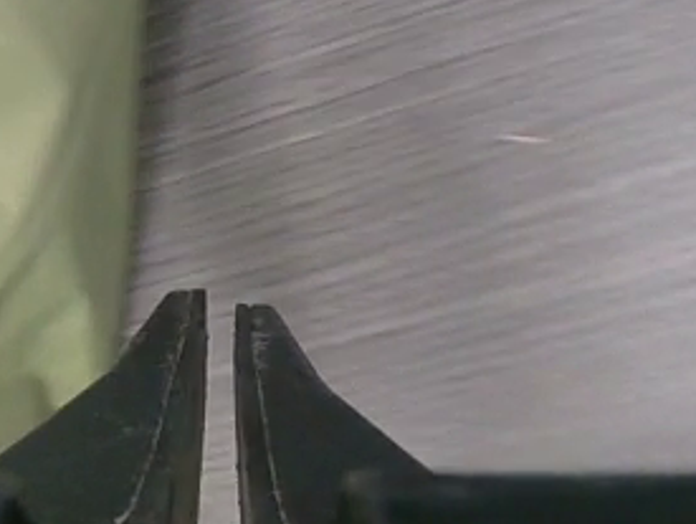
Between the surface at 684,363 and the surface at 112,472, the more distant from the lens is the surface at 684,363.
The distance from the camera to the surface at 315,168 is 21.2 cm.
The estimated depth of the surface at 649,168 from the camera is 20.9 cm.
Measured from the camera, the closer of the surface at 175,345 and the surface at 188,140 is the surface at 175,345.
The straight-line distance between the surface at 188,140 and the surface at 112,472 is 13.8 cm.
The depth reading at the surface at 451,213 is 21.2 cm.
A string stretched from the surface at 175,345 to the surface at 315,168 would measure 9.8 cm.
